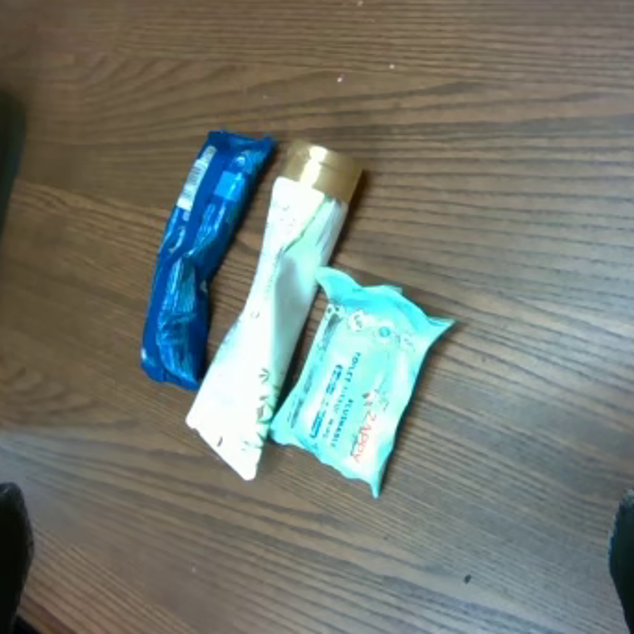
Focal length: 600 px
distance from fingertips to the teal packet at pixel (342, 412)?
0.262 metres.
Tell me whether the blue packet at pixel (234, 154) is left or right of the end effector.
Left.
How far does the arm still need to advance before the fingertips are even with the blue packet at pixel (234, 154)?
0.348 metres.
